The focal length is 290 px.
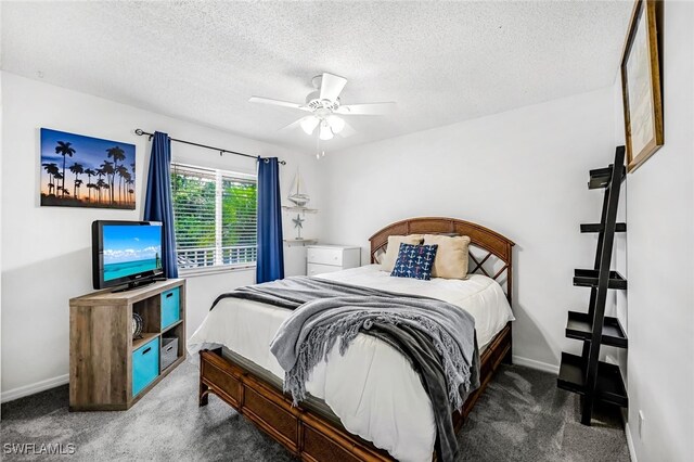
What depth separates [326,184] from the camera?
4914 mm

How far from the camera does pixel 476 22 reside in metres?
1.75

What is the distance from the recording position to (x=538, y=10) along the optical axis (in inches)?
65.7

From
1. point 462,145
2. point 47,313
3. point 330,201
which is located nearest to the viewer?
point 47,313

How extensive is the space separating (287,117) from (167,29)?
1.54m

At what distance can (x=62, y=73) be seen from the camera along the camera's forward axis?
7.73 ft

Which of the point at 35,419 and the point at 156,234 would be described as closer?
the point at 35,419

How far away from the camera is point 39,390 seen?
2445 millimetres

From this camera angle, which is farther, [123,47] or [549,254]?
[549,254]

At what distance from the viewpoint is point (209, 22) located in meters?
1.77

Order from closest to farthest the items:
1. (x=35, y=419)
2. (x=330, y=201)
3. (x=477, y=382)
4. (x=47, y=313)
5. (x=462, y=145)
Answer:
(x=477, y=382)
(x=35, y=419)
(x=47, y=313)
(x=462, y=145)
(x=330, y=201)

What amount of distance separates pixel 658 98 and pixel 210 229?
3972mm

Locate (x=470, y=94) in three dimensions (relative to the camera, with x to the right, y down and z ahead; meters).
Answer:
(1.14, -1.26, 2.73)

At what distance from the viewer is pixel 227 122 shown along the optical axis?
3.43 m

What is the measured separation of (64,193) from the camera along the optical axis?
8.50ft

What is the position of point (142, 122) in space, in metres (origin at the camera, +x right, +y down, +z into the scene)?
(-2.14, -1.14, 3.08)

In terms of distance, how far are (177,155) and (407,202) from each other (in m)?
2.85

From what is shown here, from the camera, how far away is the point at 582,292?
2.66m

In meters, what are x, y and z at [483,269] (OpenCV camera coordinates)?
(1.49, 0.42, 3.23)

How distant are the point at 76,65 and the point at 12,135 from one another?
795 mm

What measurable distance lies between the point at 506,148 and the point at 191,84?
3.10m

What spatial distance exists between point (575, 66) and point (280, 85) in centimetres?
233

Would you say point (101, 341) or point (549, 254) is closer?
point (101, 341)
